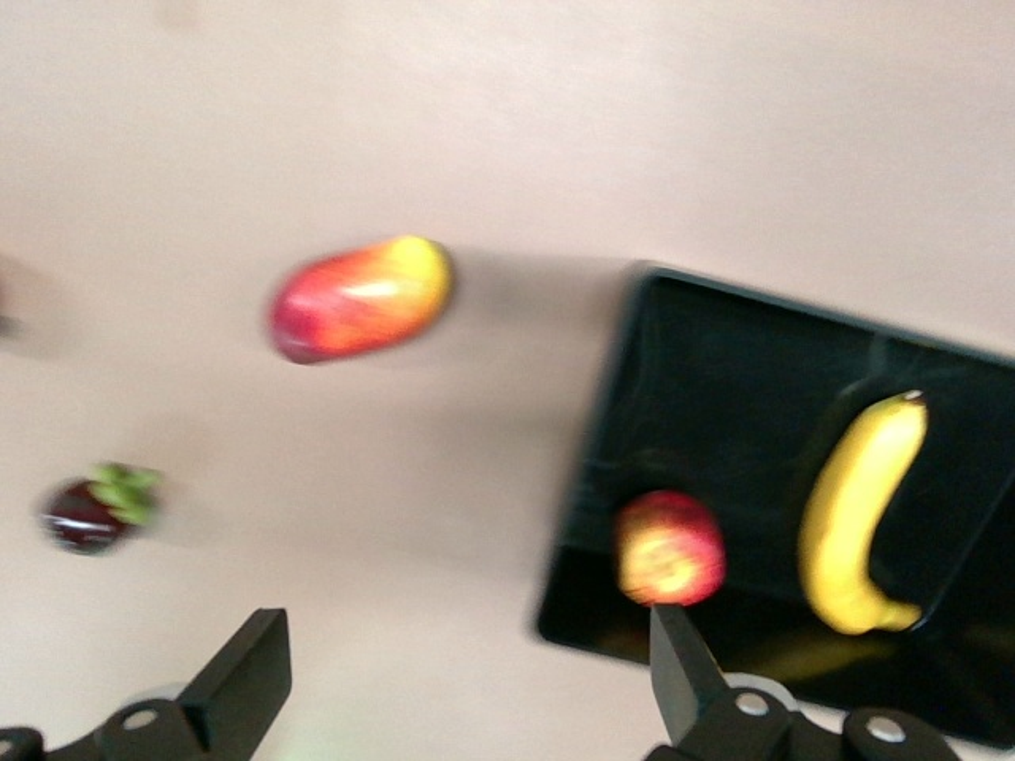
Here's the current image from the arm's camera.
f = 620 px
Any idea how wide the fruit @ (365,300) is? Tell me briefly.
Around 6.0cm, I'd say.
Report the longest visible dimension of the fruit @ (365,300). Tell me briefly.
Maybe 11.5cm.
